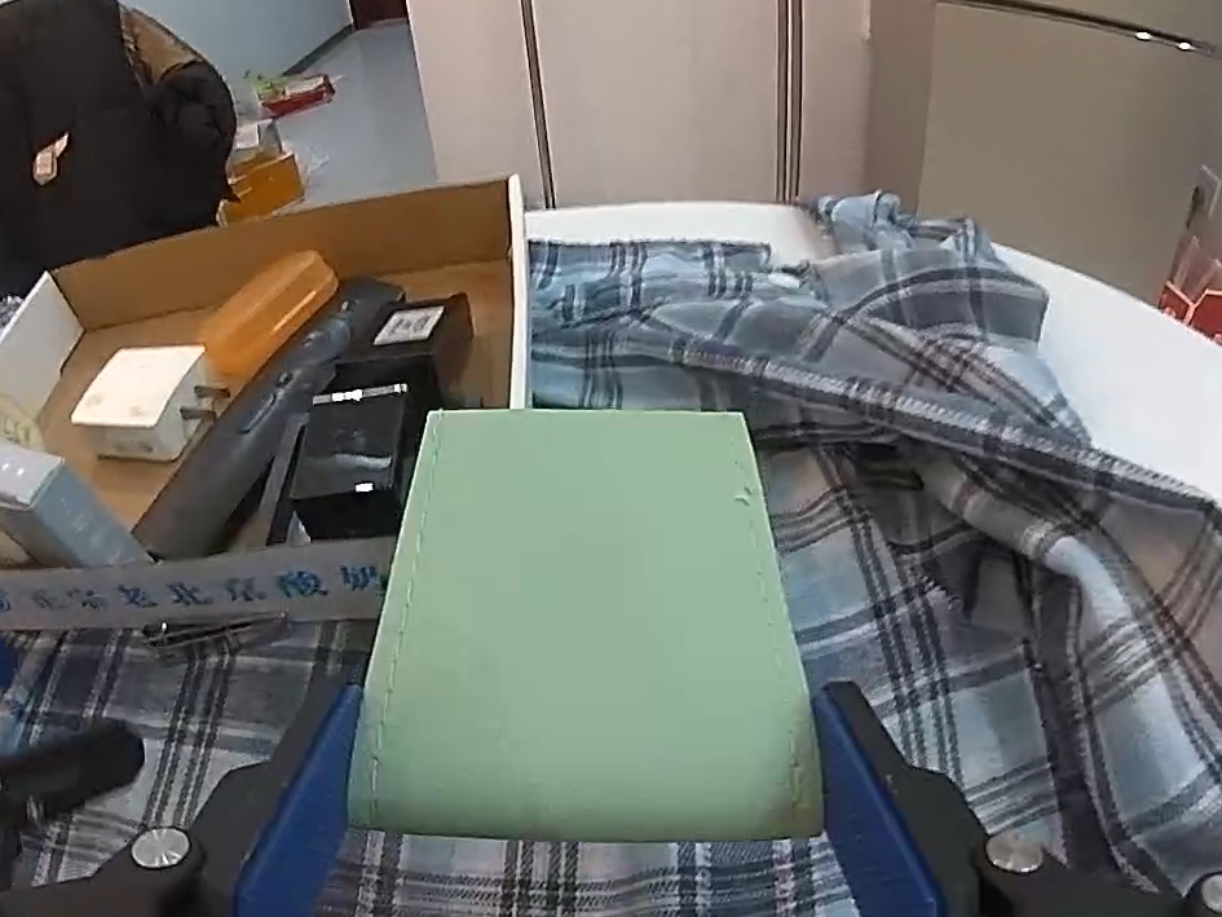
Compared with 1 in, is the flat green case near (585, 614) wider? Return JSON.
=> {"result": true}
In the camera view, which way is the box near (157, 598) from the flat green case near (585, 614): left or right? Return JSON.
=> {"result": "left"}
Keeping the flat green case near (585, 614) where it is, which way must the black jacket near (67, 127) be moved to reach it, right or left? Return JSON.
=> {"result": "right"}
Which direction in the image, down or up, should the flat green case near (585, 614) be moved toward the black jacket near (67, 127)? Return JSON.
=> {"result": "up"}
